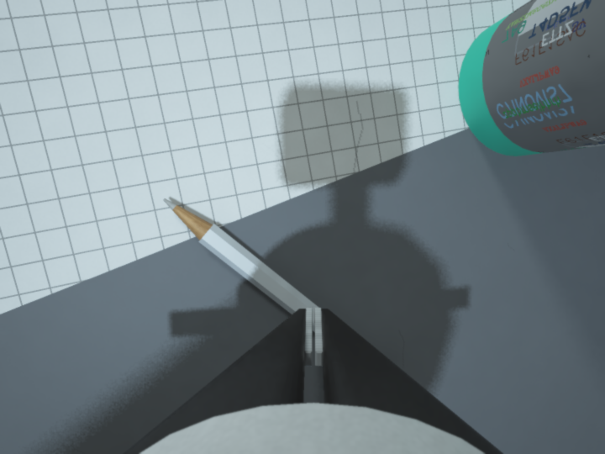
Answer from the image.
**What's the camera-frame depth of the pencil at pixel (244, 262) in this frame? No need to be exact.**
5 inches

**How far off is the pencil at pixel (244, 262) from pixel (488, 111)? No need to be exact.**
4 inches

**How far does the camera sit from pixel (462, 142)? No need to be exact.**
6 inches

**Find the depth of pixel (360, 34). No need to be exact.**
6 inches

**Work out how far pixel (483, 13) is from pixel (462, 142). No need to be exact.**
2 inches

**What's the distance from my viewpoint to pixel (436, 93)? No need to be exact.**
6 inches

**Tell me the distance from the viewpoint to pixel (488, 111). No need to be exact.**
6 inches

